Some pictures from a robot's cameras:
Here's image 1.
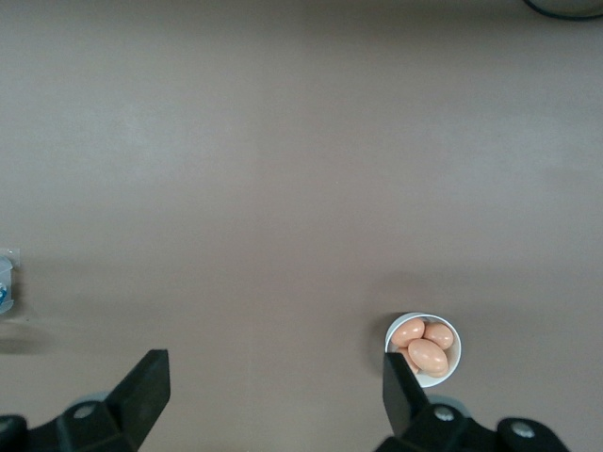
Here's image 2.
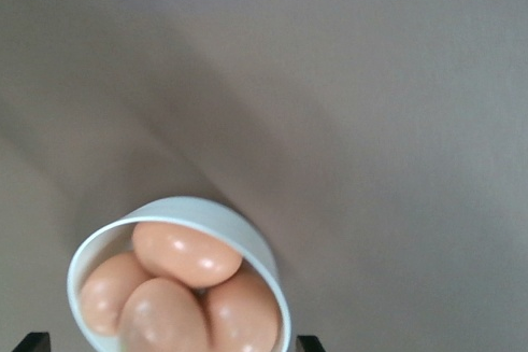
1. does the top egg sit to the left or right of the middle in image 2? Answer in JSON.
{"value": "left"}
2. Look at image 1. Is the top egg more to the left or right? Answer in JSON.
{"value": "right"}
